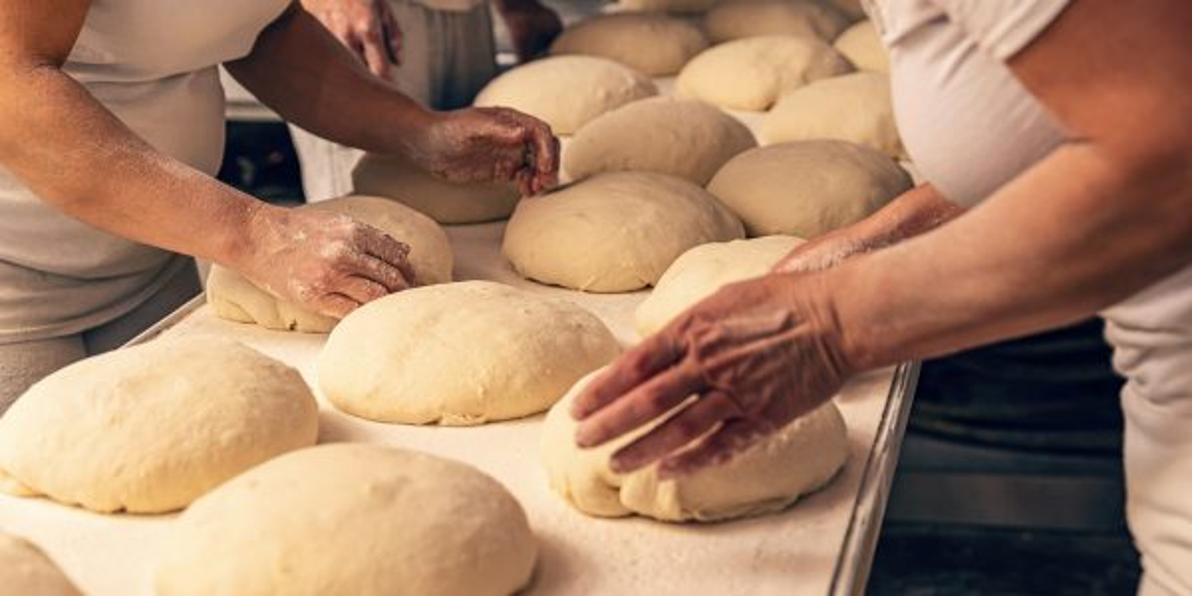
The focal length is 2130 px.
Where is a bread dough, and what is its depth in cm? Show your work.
Location: (706, 487)
Edge pixels: (547, 475), (845, 459)
Size in the image = sqrt((845 - 547)**2 + (475 - 459)**2) = 298 px
Actual size ~ 21.0 cm
Distance from the camera = focal length * actual size / size in the image = 2130 * 21.0 / 298 = 150.1 cm
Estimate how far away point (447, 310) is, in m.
1.72
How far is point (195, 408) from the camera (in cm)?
154.3
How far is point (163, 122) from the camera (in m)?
1.97
